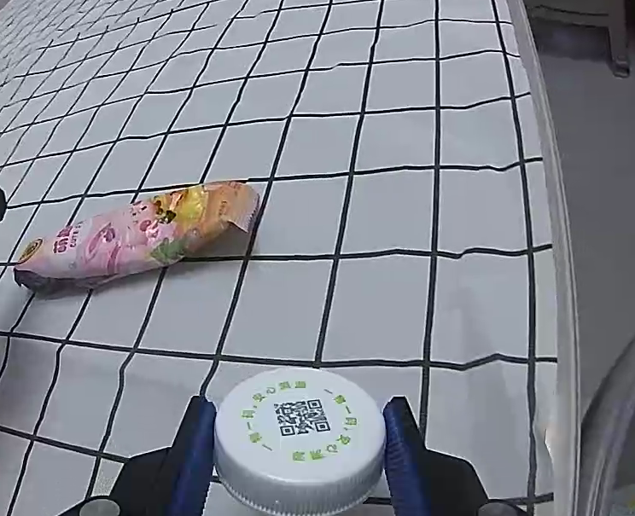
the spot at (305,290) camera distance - 20 cm
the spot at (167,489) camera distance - 8 cm
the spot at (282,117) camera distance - 28 cm
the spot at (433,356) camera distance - 17 cm
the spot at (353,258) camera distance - 21 cm
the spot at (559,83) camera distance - 137 cm
